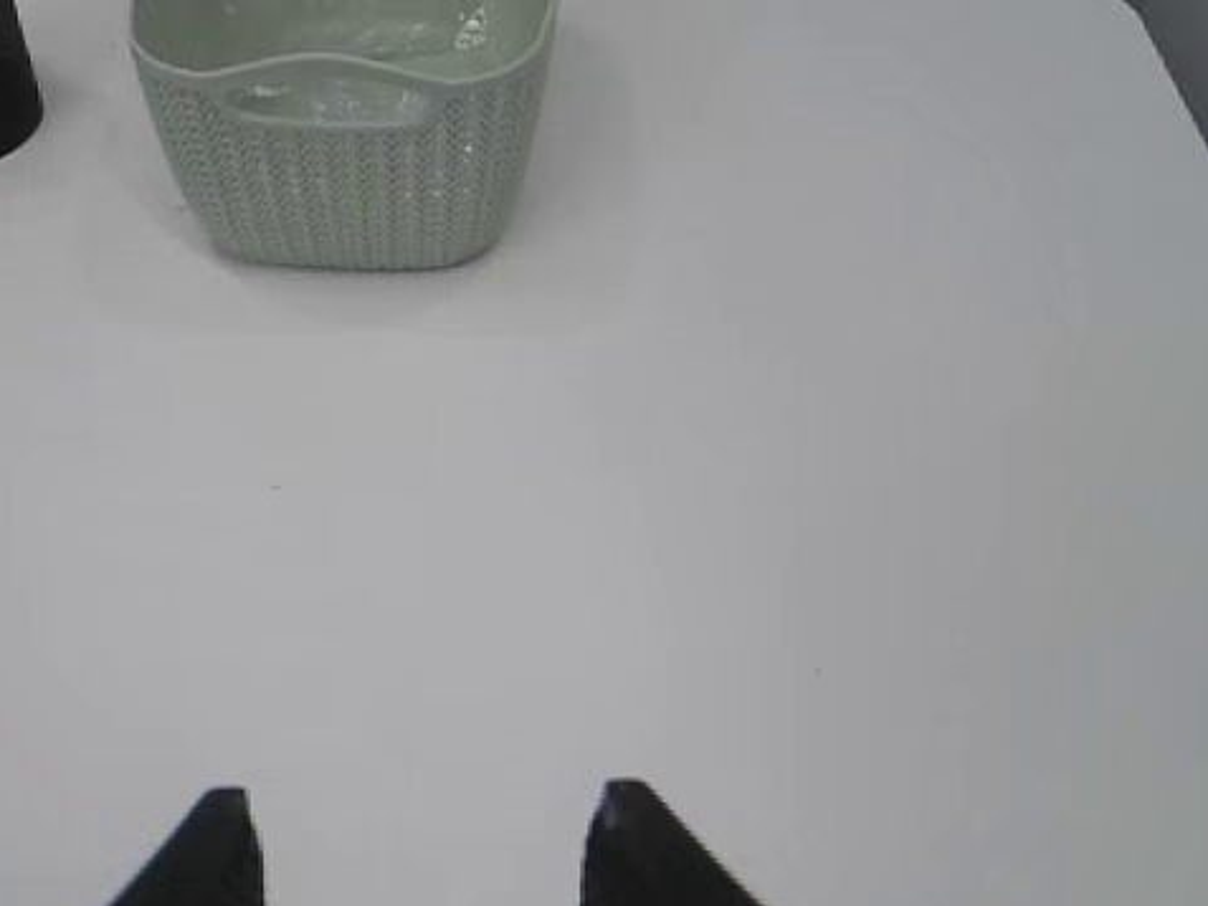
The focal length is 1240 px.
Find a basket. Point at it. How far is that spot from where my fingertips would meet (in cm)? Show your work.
Where the fingertips would meet: at (416, 819), depth ≈ 12.1 cm
Basket: at (340, 132), depth ≈ 42.9 cm
Ahead = object depth - fingertip depth = 42.9 - 12.1 = 30.8 cm
Right of the fingertips ≈ -2.9 cm
Down from the fingertips ≈ -17.2 cm
Total distance = sqrt(ahead^2 + right^2 + down^2) = sqrt(30.8^2 + (-2.9)^2 + (-17.2)^2) = 35.4 cm
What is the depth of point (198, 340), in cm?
47.2
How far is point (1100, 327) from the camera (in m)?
0.466
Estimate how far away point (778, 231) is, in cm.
50.3
